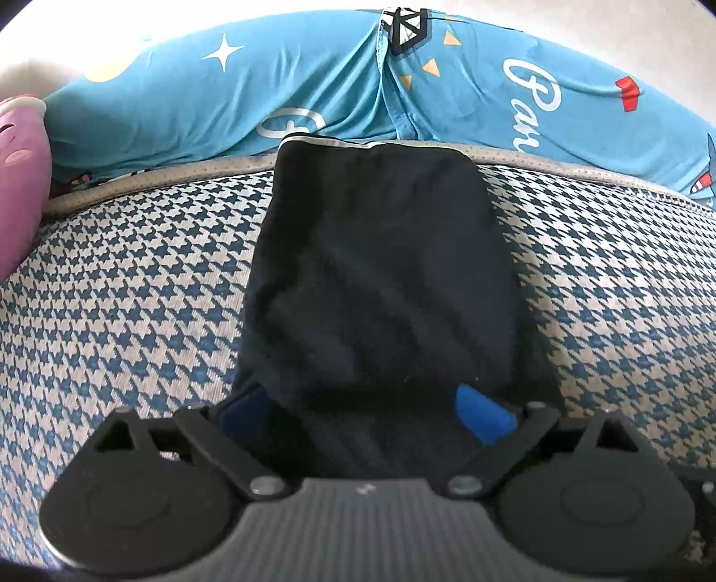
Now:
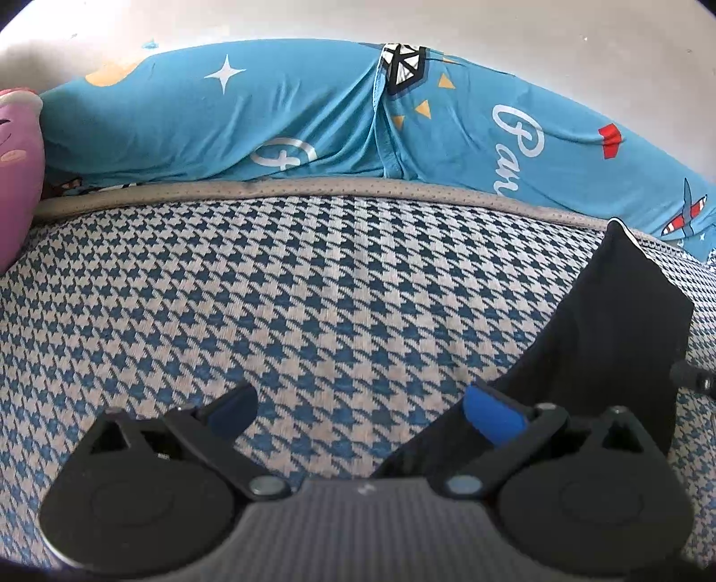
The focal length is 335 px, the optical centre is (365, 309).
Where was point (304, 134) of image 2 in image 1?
[310, 103]
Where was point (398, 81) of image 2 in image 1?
[402, 41]
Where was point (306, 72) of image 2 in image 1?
[305, 41]
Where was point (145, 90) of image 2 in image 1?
[145, 78]
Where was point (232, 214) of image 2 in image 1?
[240, 186]
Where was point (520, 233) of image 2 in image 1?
[546, 188]
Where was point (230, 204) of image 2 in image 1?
[239, 178]
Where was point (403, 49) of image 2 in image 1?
[403, 12]
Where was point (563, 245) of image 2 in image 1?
[591, 200]
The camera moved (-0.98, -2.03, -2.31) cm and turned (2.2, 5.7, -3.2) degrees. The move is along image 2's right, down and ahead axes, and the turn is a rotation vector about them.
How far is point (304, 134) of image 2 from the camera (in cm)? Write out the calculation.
In image 1: (310, 103)
Lens distortion: too large to triangulate
Estimated depth ≈ 33.6 cm
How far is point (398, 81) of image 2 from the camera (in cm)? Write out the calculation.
In image 1: (402, 41)
Lens distortion: too large to triangulate
Estimated depth ≈ 31.1 cm
